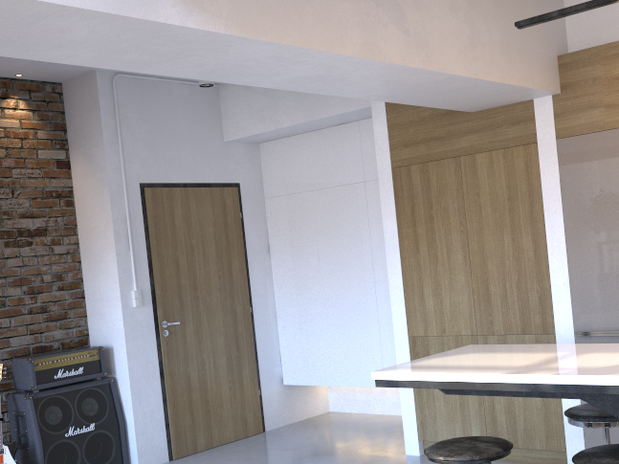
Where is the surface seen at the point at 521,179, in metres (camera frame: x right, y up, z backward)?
(1.30, 0.32, -5.13)

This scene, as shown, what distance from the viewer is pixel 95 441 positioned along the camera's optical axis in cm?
615

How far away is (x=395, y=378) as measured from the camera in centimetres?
363

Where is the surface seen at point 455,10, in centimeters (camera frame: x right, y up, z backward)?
(72, 109, -417)

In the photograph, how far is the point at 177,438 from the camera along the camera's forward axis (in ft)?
21.5

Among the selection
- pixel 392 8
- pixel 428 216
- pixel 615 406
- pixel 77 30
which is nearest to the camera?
pixel 77 30

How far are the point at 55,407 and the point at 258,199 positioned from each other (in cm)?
246

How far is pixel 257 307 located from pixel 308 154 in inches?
54.1

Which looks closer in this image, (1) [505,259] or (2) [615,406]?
(2) [615,406]

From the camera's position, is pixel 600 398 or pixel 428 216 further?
pixel 428 216

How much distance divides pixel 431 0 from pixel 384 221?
2116mm

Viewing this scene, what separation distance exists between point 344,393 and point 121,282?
7.97 ft

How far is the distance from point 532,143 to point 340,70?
1758 millimetres

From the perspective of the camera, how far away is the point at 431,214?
5.60m

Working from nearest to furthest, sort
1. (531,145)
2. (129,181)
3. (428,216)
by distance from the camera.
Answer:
(531,145)
(428,216)
(129,181)

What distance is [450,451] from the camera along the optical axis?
3.25m

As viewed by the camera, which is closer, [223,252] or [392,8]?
[392,8]

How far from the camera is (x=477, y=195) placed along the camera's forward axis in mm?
5350

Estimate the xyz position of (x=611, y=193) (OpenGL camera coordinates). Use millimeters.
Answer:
(1719, 220, -4736)

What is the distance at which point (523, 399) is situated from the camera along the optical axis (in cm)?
518

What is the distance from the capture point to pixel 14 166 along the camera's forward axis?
634cm

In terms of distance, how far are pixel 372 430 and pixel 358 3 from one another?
405 cm

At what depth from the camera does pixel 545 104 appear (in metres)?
5.00
